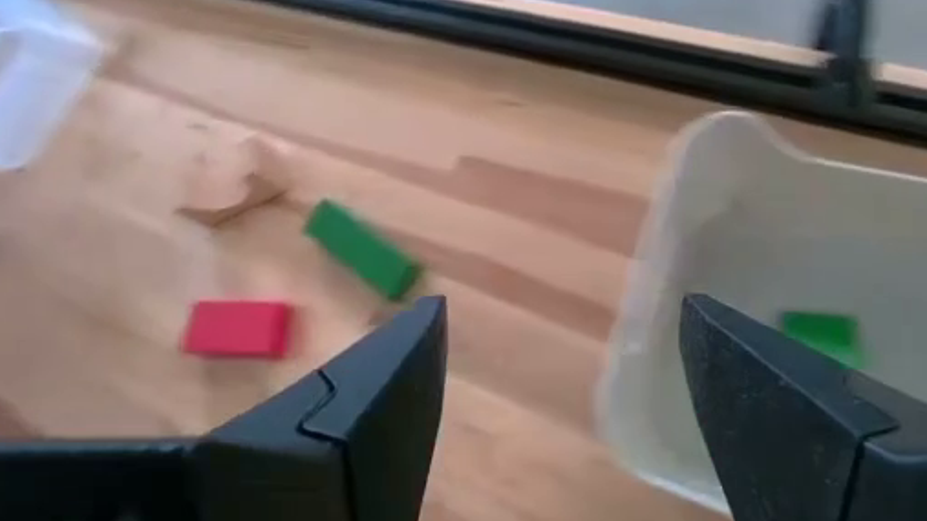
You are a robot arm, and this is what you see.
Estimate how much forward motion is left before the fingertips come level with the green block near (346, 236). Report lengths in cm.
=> 22 cm forward.
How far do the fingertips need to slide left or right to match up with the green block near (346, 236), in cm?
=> Probably 11 cm left.
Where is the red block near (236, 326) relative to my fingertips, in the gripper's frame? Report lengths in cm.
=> It's 17 cm left, 12 cm down and 20 cm forward.
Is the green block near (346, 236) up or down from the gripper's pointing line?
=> Go down.
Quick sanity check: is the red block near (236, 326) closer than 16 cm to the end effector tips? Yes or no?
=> no
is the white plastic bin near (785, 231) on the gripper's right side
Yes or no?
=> yes
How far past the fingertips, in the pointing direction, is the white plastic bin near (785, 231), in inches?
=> 7 in forward.
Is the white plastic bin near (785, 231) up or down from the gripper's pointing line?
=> It's down.
